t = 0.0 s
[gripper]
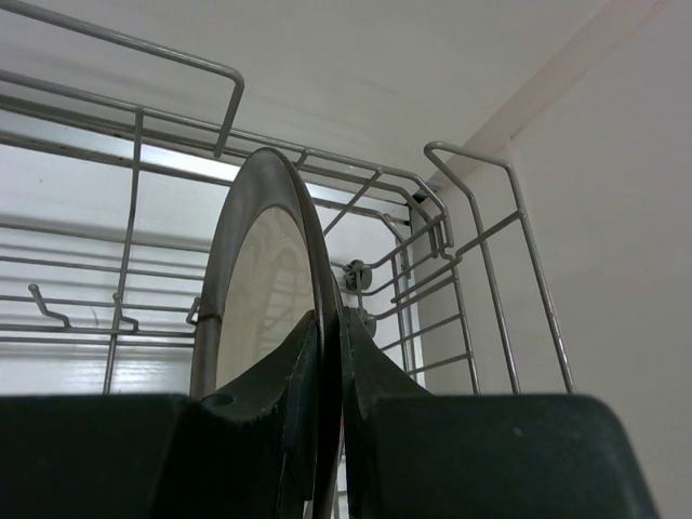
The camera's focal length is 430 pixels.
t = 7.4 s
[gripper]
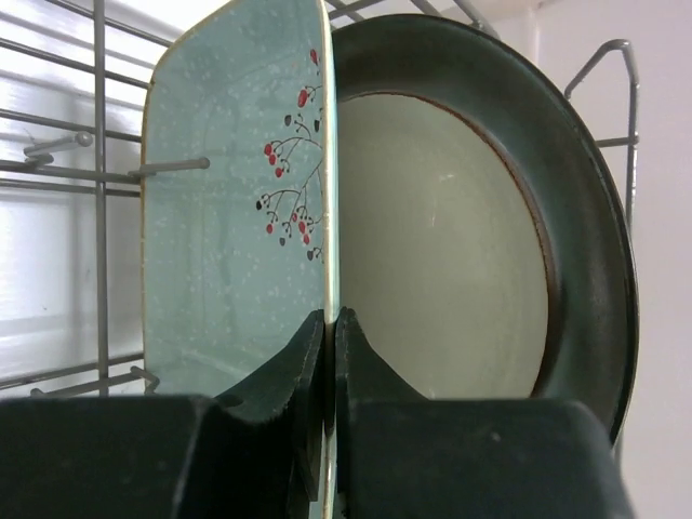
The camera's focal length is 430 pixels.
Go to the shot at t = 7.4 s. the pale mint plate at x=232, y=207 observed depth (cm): 19
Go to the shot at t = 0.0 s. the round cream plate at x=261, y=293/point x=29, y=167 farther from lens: point x=29, y=167
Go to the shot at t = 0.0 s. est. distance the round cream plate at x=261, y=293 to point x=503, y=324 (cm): 15
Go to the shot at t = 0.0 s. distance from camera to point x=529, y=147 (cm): 40
